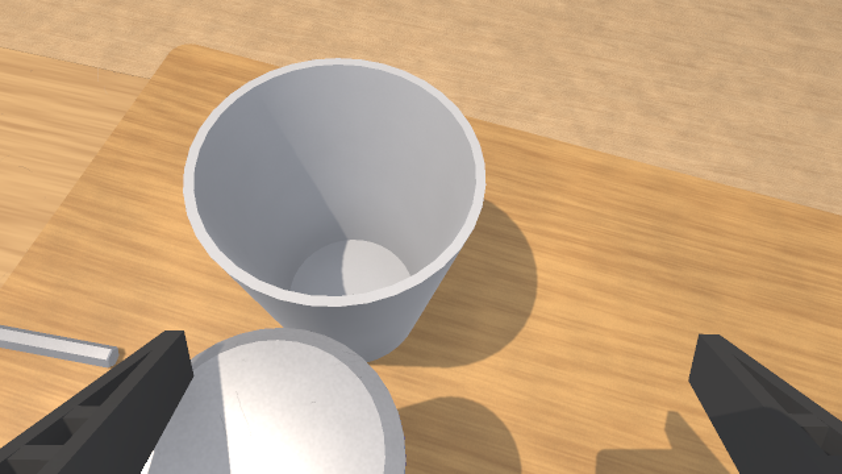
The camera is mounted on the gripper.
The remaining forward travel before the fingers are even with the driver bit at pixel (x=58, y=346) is 4.1in.
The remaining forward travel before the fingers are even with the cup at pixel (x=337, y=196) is 5.6in.
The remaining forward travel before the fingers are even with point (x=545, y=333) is 5.3in.
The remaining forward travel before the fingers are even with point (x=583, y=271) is 6.3in.
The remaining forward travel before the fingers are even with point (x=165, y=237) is 6.2in.
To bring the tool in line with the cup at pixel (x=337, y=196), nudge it left.
